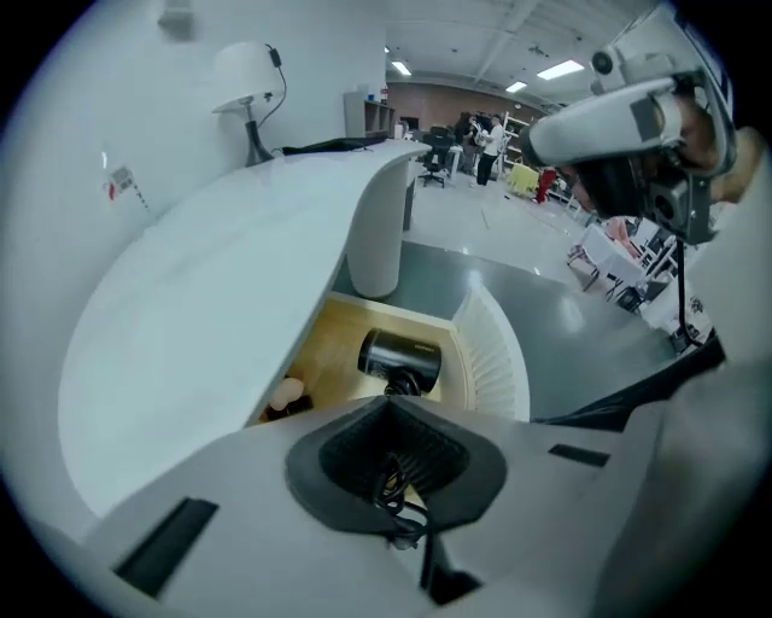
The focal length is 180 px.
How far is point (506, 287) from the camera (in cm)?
120.5
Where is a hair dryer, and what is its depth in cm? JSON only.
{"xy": [402, 354], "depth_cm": 24.6}
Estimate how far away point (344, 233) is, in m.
0.137
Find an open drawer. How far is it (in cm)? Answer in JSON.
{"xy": [329, 344], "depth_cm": 31.4}
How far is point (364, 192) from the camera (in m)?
0.202
